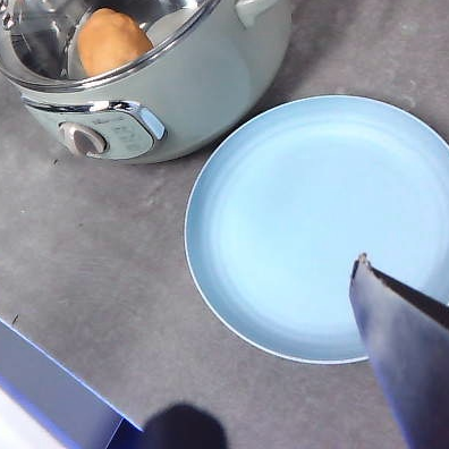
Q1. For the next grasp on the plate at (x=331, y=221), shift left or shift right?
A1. I'd say right.

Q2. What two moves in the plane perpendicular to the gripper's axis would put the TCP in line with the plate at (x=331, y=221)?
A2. Shift 11.8 cm to the right and 9.9 cm down.

